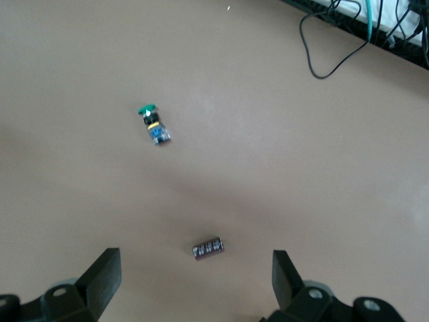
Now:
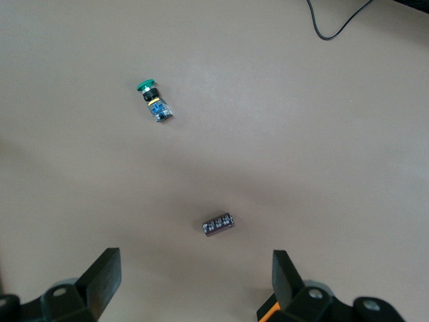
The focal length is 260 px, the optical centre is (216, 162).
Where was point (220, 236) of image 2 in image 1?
[210, 261]
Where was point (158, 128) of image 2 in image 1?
[156, 151]
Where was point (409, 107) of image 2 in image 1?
[395, 146]
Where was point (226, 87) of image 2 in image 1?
[223, 116]
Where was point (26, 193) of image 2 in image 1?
[18, 207]
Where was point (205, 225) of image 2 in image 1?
[195, 249]
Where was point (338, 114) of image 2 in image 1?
[329, 148]
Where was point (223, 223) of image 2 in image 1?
[213, 247]
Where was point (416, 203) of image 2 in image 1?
[400, 237]
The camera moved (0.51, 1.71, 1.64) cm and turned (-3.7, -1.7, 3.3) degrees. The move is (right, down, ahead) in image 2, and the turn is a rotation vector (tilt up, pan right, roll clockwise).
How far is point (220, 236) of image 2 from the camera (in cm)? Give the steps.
Same point in image 1: (210, 261)
Lens distortion: small
With the camera's turn undone = (210, 261) rotated by (3.7, 1.7, -3.3) degrees = (223, 242)
Shift in y = 242 - 236 = 6 px, too small to triangulate
Estimated depth ~ 56.3 cm
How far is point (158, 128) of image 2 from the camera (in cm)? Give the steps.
Same point in image 1: (156, 151)
Lens distortion: small
With the camera's turn undone = (156, 151) rotated by (3.7, 1.7, -3.3) degrees = (163, 137)
Shift in y = 137 - 128 = 9 px, too small to triangulate
Estimated depth ~ 53.4 cm
